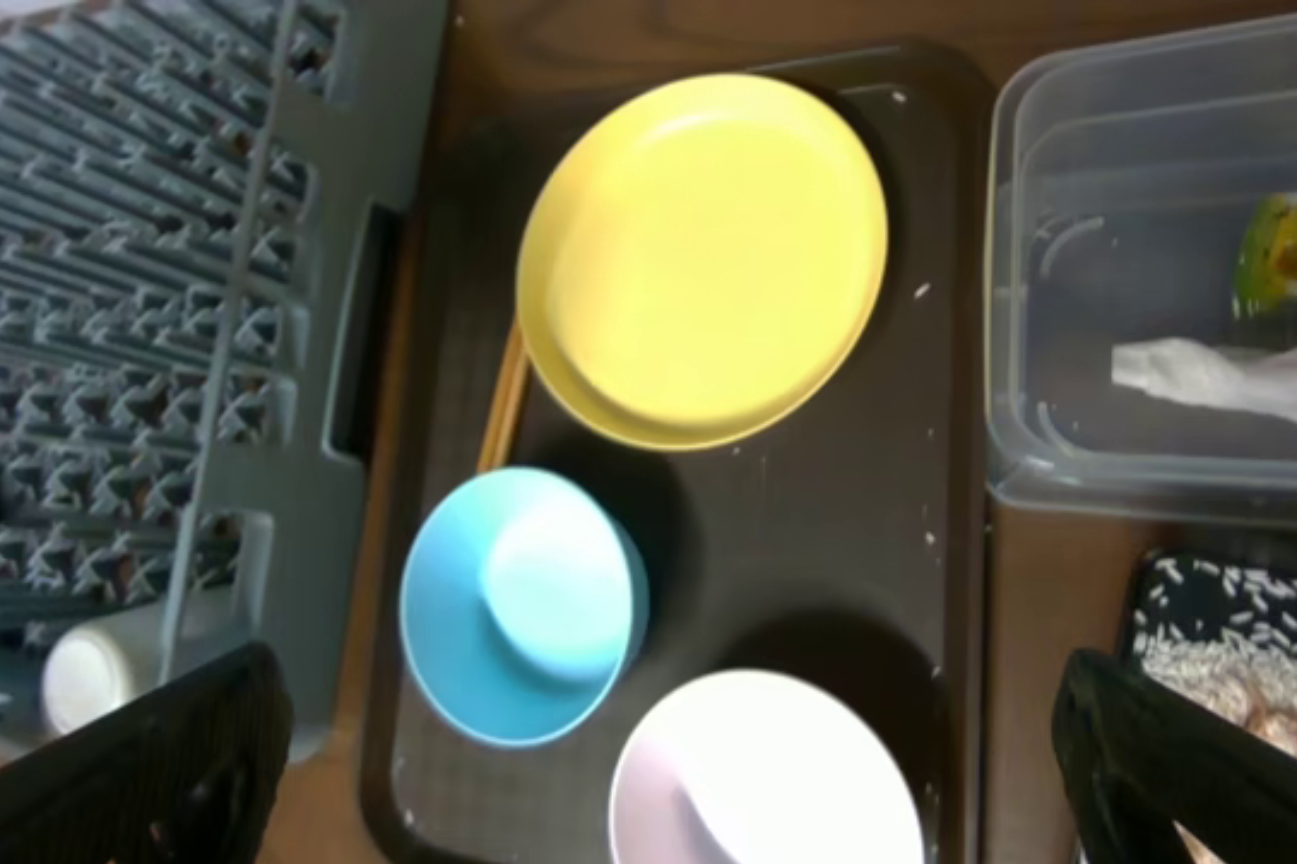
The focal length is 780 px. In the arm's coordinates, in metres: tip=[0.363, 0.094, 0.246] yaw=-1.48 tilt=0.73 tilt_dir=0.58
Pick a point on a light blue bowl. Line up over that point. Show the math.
Light blue bowl: at (520, 578)
Spot straight below the gripper: (901, 626)
Gap right in the picture ≈ -0.182 m
Gap up in the picture ≈ 0.020 m
Picture right, in the arm's axes = (cos(yaw), sin(yaw)) = (cos(-1.48), sin(-1.48)) = (0.091, -0.996)
Picture up, in the arm's axes = (-sin(yaw), cos(yaw)) = (0.996, 0.091)
Move = gap right * picture right + gap up * picture up = -0.182 * (0.091, -0.996) + 0.020 * (0.996, 0.091) = (0.003, 0.183) m
Goal = tip + move = (0.363, 0.094) + (0.003, 0.183) = (0.366, 0.277) m
Length of the move = sqrt(0.003^2 + 0.183^2) = 0.183 m
Already lined up (within 0.02 m)? 0.183 >= 0.02, so no
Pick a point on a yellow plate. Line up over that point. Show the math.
Yellow plate: at (703, 251)
Spot straight below the gripper: (901, 626)
Gap right in the picture ≈ -0.082 m
Gap up in the picture ≈ 0.177 m
Picture right, in the arm's axes = (cos(yaw), sin(yaw)) = (cos(-1.48), sin(-1.48)) = (0.091, -0.996)
Picture up, in the arm's axes = (-sin(yaw), cos(yaw)) = (0.996, 0.091)
Move = gap right * picture right + gap up * picture up = -0.082 * (0.091, -0.996) + 0.177 * (0.996, 0.091) = (0.169, 0.098) m
Goal = tip + move = (0.363, 0.094) + (0.169, 0.098) = (0.532, 0.192) m
Length of the move = sqrt(0.169^2 + 0.098^2) = 0.195 m
Already lined up (within 0.02 m)? 0.195 >= 0.02, so no
